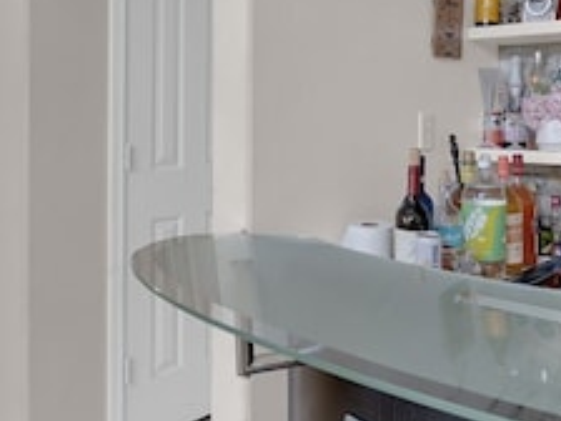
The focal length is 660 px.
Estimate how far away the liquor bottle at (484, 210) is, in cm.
158.3
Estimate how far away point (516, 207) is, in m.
1.793
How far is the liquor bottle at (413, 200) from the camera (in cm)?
164.5
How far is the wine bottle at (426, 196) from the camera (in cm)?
168.0
